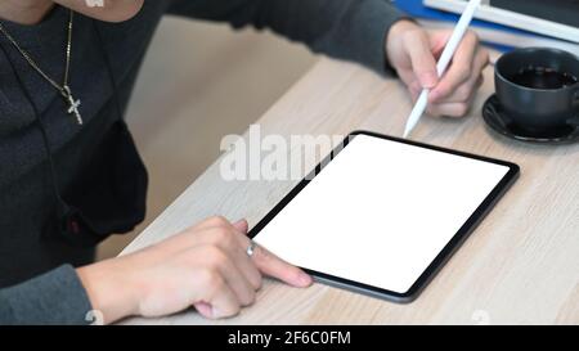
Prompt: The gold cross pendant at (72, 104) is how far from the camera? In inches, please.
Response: 67.8 inches

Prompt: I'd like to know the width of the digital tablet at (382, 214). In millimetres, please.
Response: 170 millimetres

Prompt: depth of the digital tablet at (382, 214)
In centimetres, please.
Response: 156.1 centimetres

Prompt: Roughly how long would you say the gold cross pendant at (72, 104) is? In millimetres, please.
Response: 46 millimetres

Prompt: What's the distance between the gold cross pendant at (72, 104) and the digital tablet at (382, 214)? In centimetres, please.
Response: 37.5 centimetres

